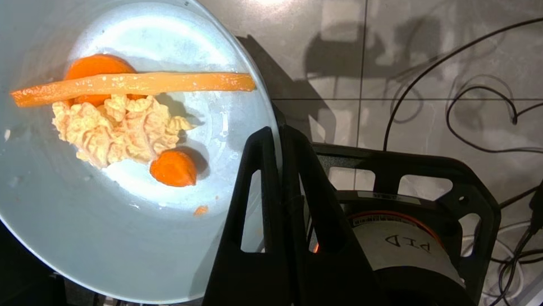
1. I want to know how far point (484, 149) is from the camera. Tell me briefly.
Roughly 772 mm.
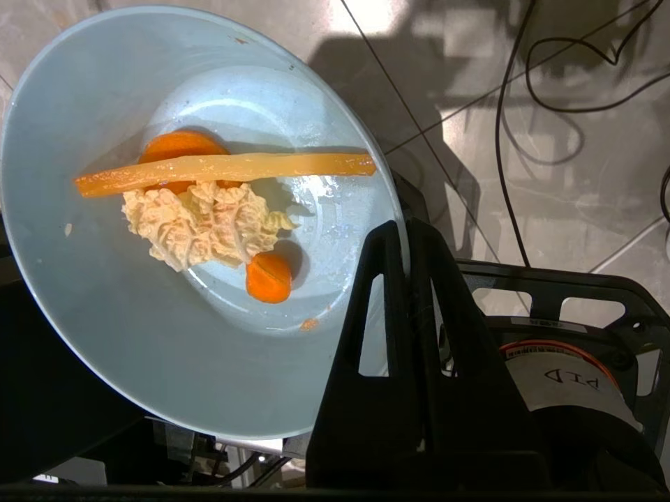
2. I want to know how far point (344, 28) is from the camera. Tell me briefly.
Roughly 679 mm.
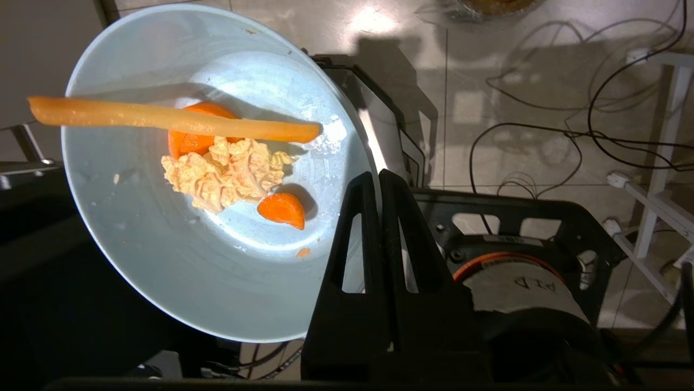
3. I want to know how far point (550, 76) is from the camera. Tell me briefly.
Roughly 961 mm.
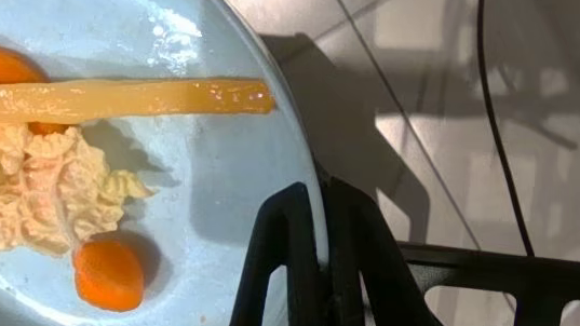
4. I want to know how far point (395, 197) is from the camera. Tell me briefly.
Roughly 810 mm.
